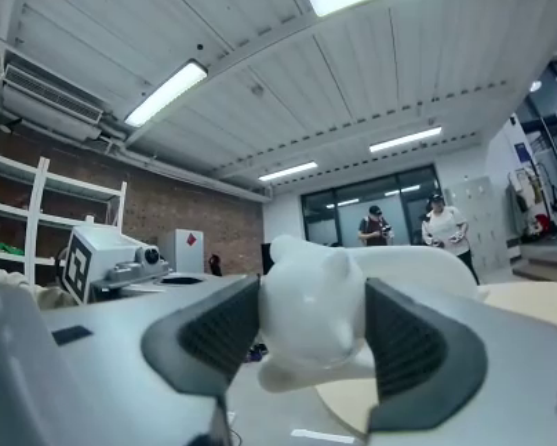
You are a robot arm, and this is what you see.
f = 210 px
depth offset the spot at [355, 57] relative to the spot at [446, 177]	-1.9 m
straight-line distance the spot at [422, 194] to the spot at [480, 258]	1.9 m
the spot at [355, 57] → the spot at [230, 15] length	1.3 m
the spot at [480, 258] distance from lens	2.9 m
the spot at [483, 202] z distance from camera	2.8 m
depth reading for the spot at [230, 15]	1.2 m
